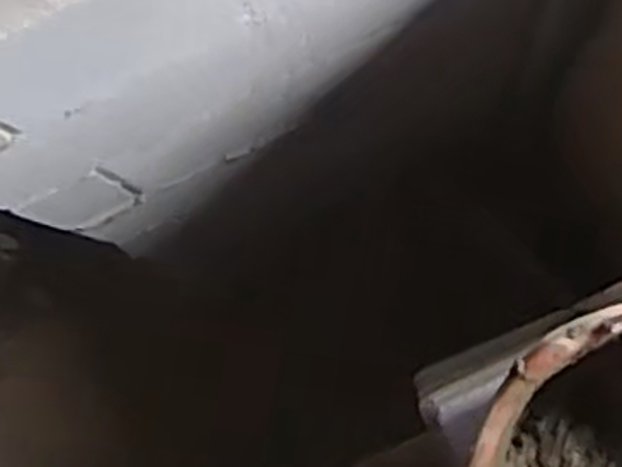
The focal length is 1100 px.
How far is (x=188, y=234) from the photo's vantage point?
2.259 meters

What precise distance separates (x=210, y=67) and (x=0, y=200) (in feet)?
0.936

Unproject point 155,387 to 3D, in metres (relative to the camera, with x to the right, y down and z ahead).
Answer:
(-0.334, 0.332, 2.365)

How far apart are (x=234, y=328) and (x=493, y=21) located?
2.744 ft

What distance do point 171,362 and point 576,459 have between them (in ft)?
5.327

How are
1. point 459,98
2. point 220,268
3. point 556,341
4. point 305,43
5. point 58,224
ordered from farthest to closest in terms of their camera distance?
point 220,268
point 459,98
point 58,224
point 305,43
point 556,341

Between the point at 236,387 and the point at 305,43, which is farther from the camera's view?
the point at 236,387

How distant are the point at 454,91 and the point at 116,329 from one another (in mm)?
886

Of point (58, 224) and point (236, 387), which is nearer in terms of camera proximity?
point (58, 224)

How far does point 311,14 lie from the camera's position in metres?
1.043

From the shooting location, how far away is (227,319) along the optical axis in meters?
2.305

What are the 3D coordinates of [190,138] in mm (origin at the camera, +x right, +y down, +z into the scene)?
(-134, -104, 1243)

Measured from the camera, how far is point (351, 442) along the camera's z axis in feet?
7.170

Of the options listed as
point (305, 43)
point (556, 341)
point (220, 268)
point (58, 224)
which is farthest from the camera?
point (220, 268)

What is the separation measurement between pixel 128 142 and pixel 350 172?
0.982 metres

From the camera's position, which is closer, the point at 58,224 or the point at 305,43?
the point at 305,43

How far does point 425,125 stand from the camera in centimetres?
203.5

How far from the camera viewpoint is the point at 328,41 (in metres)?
1.133

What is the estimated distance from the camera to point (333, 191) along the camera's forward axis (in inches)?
84.77

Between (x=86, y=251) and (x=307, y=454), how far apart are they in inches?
24.47

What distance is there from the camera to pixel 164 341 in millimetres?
2356

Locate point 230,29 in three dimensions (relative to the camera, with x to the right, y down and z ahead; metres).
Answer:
(-0.070, -0.177, 0.986)

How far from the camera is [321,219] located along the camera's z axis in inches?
85.83
